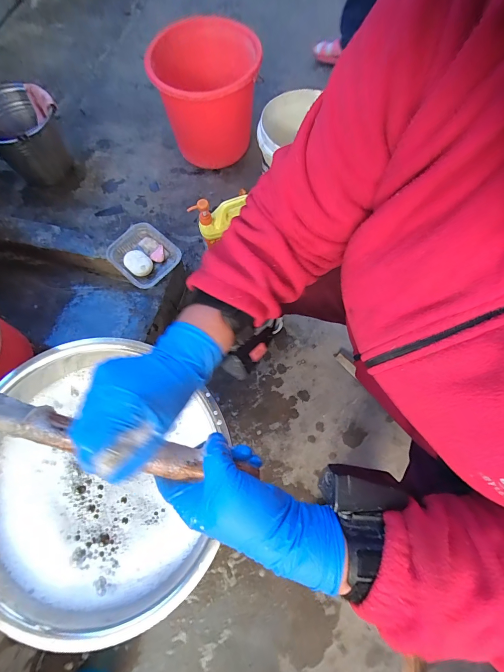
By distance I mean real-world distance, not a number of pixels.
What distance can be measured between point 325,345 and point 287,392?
172 mm

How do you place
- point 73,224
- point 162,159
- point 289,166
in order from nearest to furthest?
point 289,166, point 73,224, point 162,159

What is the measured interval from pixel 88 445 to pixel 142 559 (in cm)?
31.7

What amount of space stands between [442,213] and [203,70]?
1.092m

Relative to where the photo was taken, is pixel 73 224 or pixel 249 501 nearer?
pixel 249 501

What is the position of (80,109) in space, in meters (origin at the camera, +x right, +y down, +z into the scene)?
(-0.672, -0.886, 1.195)

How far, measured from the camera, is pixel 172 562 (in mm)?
436

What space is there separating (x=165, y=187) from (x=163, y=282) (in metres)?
0.468

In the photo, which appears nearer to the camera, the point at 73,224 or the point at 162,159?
the point at 73,224

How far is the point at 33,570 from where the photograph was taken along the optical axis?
0.419 meters

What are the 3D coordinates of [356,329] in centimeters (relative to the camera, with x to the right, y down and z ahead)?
(9.8, -0.7, 29.5)

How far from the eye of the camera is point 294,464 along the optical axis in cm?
77.6

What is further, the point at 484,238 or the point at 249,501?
the point at 249,501

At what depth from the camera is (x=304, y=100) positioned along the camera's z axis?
2.860 ft

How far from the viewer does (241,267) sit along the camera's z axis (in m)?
0.323

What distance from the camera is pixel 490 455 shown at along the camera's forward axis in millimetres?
212

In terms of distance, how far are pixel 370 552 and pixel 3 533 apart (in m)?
0.511

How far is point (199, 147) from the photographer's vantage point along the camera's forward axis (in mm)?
1018

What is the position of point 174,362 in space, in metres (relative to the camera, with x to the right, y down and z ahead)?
(-0.075, 0.026, 0.295)

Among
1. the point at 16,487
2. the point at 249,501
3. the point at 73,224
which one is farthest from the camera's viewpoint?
the point at 73,224

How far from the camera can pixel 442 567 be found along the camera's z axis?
8.79 inches

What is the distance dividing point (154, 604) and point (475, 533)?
393 millimetres

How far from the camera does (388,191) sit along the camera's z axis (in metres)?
0.219
